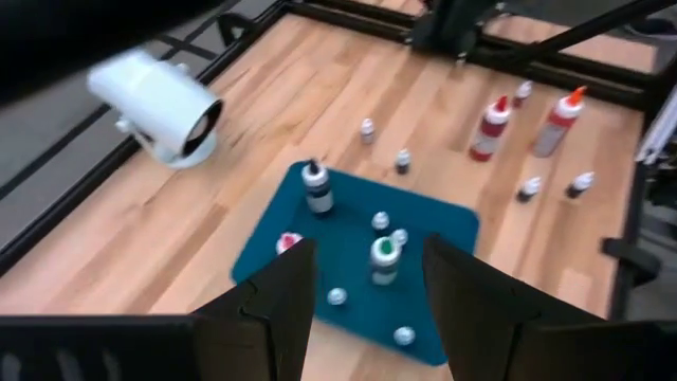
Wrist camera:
**Question:** How far is the red-filled bottle at column 497, row 115 laterally from where the fingertips are? Answer in a sentence.
**Answer:** It's 19.9 cm right.

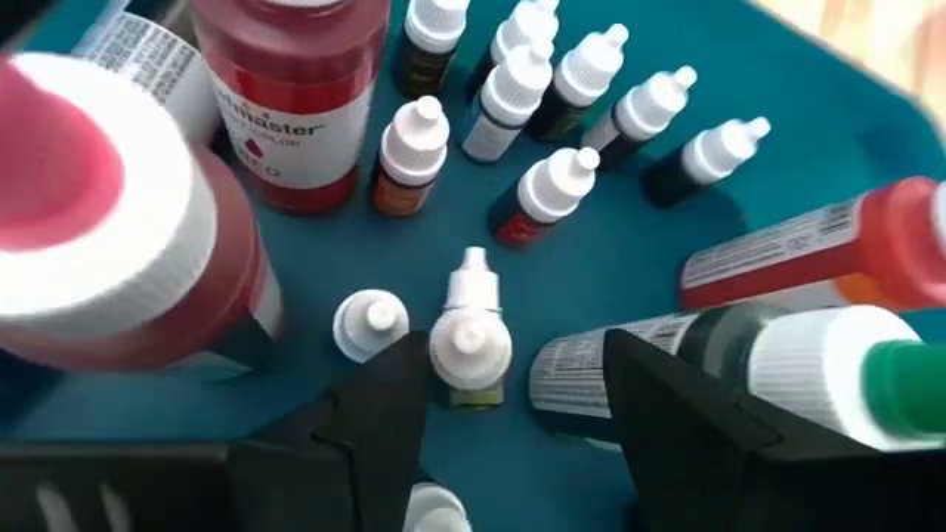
**Question:** How far is the teal plastic tray at column 852, row 141 laterally from where the fingertips are? Answer in a sentence.
**Answer:** It's 12.4 cm right.

